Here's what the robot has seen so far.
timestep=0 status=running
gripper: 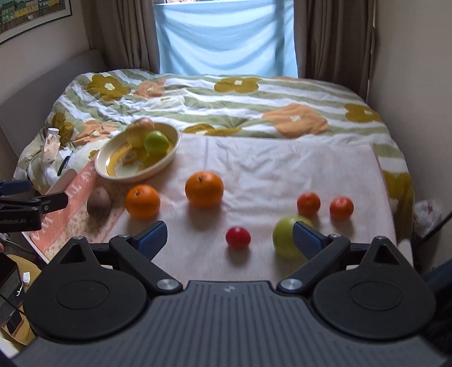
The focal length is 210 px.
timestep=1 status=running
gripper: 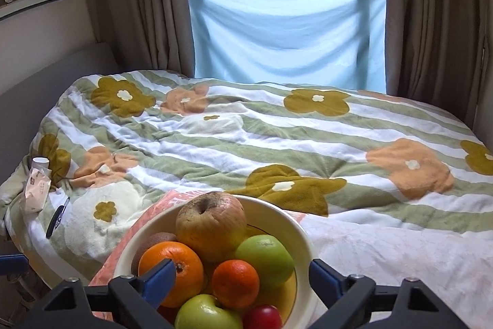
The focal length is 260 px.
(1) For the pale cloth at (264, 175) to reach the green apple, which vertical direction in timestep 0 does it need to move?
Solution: Down
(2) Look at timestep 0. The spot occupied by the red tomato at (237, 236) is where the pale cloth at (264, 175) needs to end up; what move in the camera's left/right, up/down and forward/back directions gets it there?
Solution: 5.2 cm to the left / 7.9 cm down / 10.7 cm back
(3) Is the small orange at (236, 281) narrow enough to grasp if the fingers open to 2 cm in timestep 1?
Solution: No
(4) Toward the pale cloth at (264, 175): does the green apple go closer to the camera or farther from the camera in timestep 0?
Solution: Farther
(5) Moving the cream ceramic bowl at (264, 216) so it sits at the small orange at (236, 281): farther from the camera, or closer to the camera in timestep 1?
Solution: Closer
